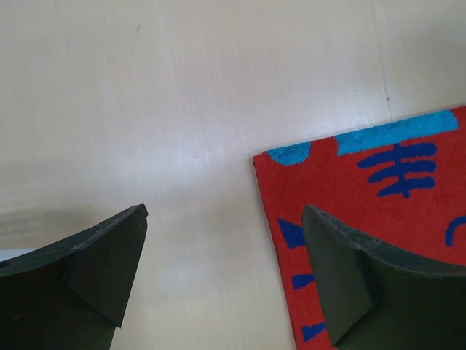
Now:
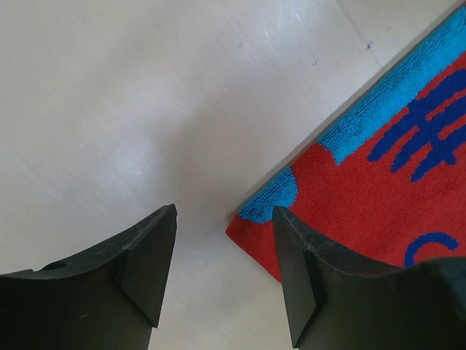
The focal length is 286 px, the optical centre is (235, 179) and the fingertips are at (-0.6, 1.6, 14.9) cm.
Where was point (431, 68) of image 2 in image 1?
[414, 130]
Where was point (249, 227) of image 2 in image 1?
[268, 160]
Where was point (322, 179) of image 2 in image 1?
[324, 158]
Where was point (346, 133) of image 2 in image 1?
[352, 138]
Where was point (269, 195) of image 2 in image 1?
[290, 148]
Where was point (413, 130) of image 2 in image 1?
[391, 163]
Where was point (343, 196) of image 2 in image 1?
[331, 178]
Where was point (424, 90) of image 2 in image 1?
[406, 142]
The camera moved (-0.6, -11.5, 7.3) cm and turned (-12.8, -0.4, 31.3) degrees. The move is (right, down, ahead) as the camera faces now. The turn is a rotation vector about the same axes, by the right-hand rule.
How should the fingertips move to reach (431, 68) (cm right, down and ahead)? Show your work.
In image 1: (414, 130)
Lens distortion: small
With the camera's turn undone = (414, 130) rotated by (12.8, 0.4, -31.3) degrees = (360, -36)
Shift in y = -36 - 68 = -104 px
Pixels from centre = -36 - 179 = -215 px
Depth = (focal length · move down - pixels from centre · move ahead) / shift = (286 · (-11.5) - (-215) · 7.3) / (-104) = (-3289 - (-1569.5)) / (-104) = -1719.5 / (-104) = 16.5 cm
Right of the camera ≈ 11.5 cm
Down from the camera ≈ -6.5 cm
From the fingertips = (right, down, depth) - fingertips = (11.5, -6.5, 16.5) - (-0.6, 1.6, 14.9) = (12.1, -8.1, 1.6) cm
Between the fingers? no
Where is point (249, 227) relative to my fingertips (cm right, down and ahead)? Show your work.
In image 1: (268, 160)
Lens distortion: small
With the camera's turn undone = (268, 160) rotated by (12.8, 0.4, -31.3) degrees = (239, 81)
Shift in y = 81 - 227 = -146 px
Pixels from centre = 81 - 179 = -98 px
Depth = (focal length · move down - pixels from centre · move ahead) / shift = (286 · (-11.5) - (-98) · 7.3) / (-146) = (-3289 - (-715.4)) / (-146) = -2573.6 / (-146) = 17.6 cm
Right of the camera = (x - centre x) · depth / focal length = (249 - 235) · 17.6 / 286 = 0.9 cm
Down from the camera = (y - centre y) · depth / focal length = (227 - 179) · 17.6 / 286 = 3.0 cm
From the fingertips = (right, down, depth) - fingertips = (0.9, 3.0, 17.6) - (-0.6, 1.6, 14.9) = (1.5, 1.4, 2.7) cm
Between the fingers? no
